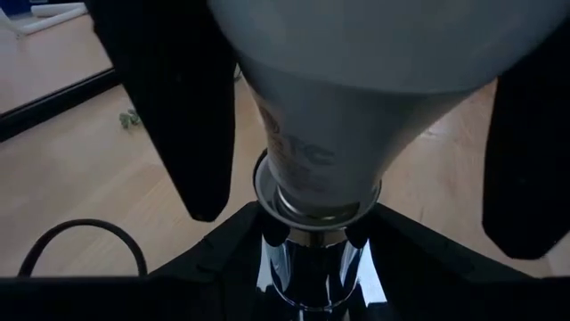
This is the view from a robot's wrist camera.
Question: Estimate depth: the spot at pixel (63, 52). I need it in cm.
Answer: 60.1 cm

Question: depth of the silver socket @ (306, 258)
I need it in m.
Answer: 0.096 m

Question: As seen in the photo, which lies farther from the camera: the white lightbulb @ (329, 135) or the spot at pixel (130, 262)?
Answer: the spot at pixel (130, 262)

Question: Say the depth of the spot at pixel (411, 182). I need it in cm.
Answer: 22.3 cm

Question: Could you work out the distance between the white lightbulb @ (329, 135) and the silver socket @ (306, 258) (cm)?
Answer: 5.8 cm

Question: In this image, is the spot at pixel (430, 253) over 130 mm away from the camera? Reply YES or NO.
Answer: NO

